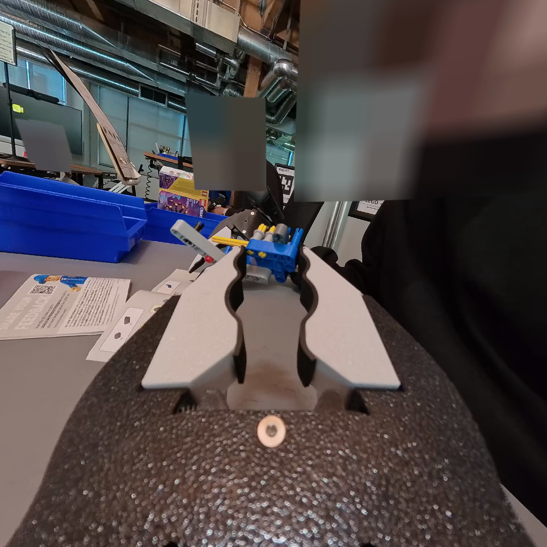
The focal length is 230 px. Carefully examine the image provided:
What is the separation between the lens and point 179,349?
2.84 inches

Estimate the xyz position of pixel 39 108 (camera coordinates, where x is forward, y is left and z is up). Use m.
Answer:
(4.242, 4.321, 3.046)

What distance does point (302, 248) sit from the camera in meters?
0.130

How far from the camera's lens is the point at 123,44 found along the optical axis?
410.9 centimetres

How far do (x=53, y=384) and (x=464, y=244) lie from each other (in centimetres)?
39.5

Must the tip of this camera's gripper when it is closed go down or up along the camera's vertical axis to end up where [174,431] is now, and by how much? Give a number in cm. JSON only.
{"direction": "down", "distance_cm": 4.9}

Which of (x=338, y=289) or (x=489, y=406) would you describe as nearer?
(x=338, y=289)

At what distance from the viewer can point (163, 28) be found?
12.768 ft

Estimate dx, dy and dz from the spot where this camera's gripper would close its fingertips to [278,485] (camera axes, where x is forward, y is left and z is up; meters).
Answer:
(-0.110, -0.001, -0.054)

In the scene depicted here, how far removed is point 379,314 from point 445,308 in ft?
0.798

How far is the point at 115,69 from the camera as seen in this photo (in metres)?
4.753

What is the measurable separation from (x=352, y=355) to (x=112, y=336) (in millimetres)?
238

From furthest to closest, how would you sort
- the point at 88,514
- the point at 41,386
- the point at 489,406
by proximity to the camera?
the point at 489,406 → the point at 41,386 → the point at 88,514

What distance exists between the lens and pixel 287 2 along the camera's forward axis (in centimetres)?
295.7

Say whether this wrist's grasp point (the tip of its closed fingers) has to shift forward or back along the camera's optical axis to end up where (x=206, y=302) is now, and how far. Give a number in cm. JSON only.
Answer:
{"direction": "back", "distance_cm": 6.2}

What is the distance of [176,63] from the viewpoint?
14.478 ft

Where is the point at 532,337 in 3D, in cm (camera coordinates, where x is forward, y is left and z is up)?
(19.4, -21.9, -5.4)

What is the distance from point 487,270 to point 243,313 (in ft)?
0.940

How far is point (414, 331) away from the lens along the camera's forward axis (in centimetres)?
28.8

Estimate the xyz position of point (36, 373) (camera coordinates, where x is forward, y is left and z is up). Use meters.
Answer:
(0.177, 0.183, -0.078)

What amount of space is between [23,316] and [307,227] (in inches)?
47.33

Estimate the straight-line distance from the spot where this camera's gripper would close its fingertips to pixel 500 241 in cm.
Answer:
22.8

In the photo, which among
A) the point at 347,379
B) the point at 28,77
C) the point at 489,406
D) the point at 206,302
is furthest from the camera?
the point at 28,77

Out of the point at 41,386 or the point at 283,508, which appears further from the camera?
the point at 41,386

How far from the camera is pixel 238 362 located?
0.072 meters

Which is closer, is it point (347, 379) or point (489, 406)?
point (347, 379)

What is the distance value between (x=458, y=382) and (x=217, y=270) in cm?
28.2
